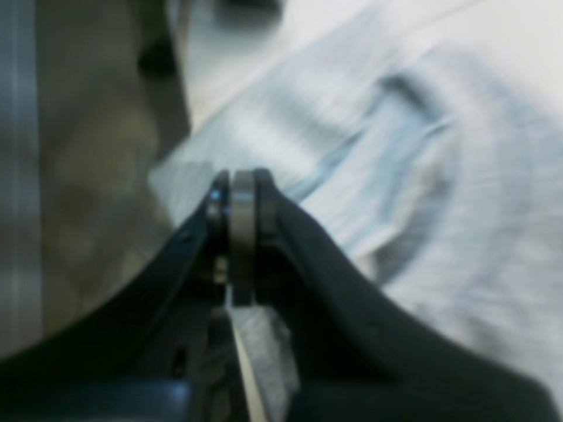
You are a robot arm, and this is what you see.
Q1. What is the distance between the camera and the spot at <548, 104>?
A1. about 7.0 in

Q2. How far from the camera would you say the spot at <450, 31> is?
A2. about 7.6 in

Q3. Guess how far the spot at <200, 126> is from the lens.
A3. about 8.6 in

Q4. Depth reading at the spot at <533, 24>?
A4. about 7.1 in

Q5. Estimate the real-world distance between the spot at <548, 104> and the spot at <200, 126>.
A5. about 7.7 in

